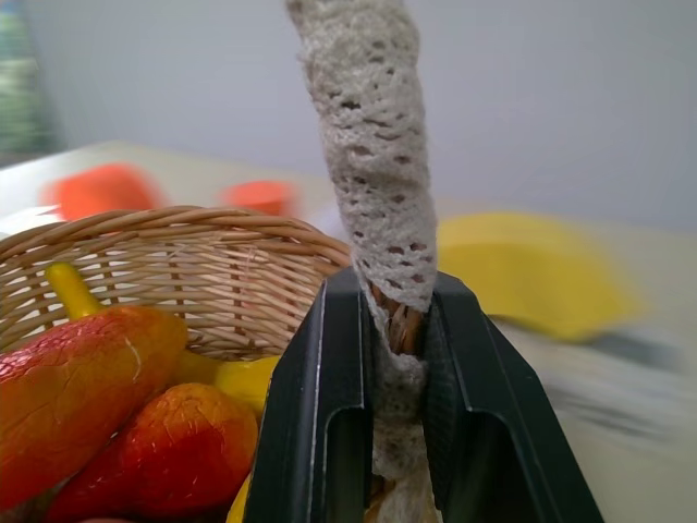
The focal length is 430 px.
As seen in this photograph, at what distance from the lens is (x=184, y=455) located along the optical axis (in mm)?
150

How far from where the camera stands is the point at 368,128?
0.210ft

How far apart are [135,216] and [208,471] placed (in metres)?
0.130

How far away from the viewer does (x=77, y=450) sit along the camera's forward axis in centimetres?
14.0

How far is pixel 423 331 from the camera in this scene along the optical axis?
0.234ft

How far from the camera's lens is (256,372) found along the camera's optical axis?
20.2 centimetres

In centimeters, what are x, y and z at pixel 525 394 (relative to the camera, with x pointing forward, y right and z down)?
(6.1, 2.6, 1.9)

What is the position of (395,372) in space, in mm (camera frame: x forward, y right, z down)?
(70, 9, 18)

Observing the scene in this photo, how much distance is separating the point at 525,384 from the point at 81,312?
0.683 ft

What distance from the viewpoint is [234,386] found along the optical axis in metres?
0.199

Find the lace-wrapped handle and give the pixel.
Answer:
[376, 163]

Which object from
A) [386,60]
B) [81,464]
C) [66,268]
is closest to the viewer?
[386,60]

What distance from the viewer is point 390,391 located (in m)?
0.072

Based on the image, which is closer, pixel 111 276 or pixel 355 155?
pixel 355 155

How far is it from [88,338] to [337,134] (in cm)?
14.4

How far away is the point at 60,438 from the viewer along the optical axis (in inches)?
5.41

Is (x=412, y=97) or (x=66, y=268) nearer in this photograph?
(x=412, y=97)

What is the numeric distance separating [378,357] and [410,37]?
0.166 ft
